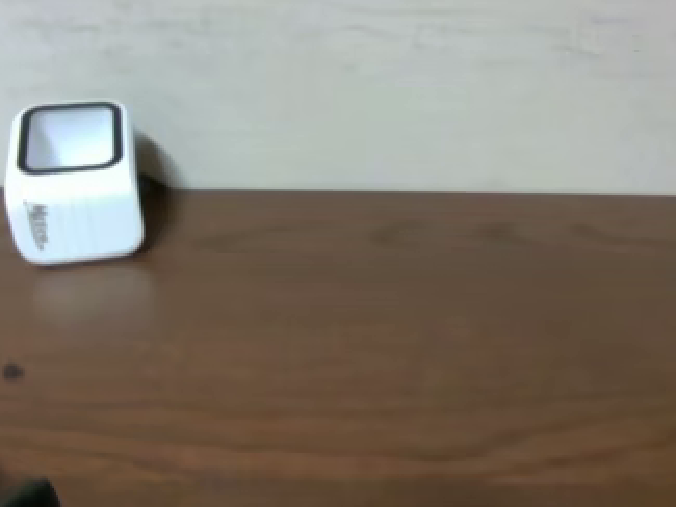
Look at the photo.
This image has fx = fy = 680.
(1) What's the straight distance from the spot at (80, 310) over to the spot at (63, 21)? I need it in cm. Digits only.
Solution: 25.4
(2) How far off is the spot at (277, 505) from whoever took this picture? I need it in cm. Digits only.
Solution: 30.0
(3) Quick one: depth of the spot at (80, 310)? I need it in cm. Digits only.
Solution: 45.3
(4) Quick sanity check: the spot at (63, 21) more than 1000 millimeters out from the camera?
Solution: No
